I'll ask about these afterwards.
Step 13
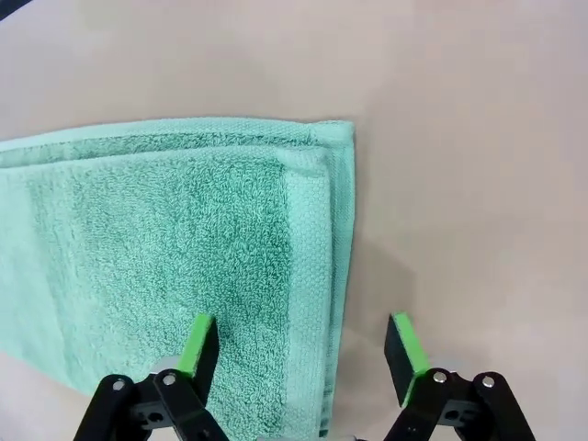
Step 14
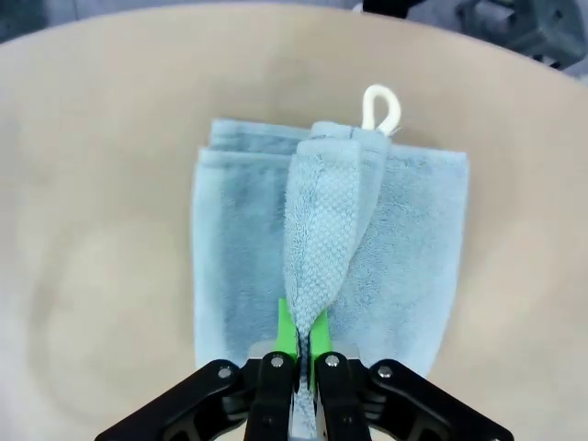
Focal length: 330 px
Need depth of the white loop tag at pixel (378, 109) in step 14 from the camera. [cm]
Approx. 20.5 centimeters

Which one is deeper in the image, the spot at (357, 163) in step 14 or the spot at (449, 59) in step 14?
The spot at (449, 59) in step 14

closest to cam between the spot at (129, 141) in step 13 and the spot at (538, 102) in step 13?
The spot at (538, 102) in step 13

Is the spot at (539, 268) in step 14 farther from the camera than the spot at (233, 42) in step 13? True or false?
True

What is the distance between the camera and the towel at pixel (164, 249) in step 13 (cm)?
Approx. 15.3 centimeters

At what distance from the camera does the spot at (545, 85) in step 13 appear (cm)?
Approx. 10.7 centimeters

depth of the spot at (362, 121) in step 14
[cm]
Approx. 21.0 centimeters

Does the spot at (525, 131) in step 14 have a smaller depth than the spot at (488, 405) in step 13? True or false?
False

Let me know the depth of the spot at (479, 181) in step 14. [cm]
Approx. 22.1 centimeters

